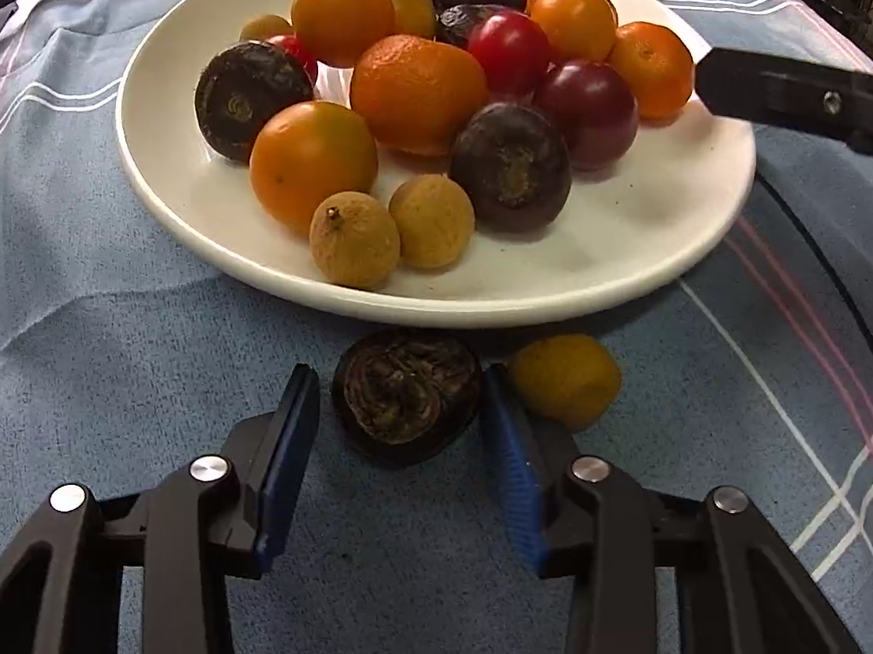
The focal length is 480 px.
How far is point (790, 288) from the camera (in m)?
0.142
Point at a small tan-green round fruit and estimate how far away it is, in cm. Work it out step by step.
Position in the image: (431, 210)
Opposite edges: (422, 175), (446, 266)
Size in pixels = sqrt((446 - 422)^2 + (266 - 175)^2) = 94 px
True size ≈ 2.5 cm
Depth = focal length * true size / size in pixels = 480 * 2.5 / 94 = 12.8 cm
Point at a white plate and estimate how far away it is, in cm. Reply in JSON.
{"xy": [627, 231], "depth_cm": 14.6}
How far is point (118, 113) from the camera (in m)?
0.143
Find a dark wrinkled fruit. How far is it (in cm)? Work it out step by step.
Position in the image: (404, 387)
Opposite edges: (331, 390), (477, 406)
Size in pixels = sqrt((477 - 331)^2 + (406 - 390)^2) = 147 px
True size ≈ 3.5 cm
Depth = focal length * true size / size in pixels = 480 * 3.5 / 147 = 11.4 cm
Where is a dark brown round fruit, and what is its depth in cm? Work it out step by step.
Position in the image: (509, 157)
Opposite edges: (479, 112), (546, 225)
Size in pixels = sqrt((546 - 479)^2 + (225 - 112)^2) = 131 px
True size ≈ 3.8 cm
Depth = focal length * true size / size in pixels = 480 * 3.8 / 131 = 13.9 cm
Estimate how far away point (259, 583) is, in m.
0.096
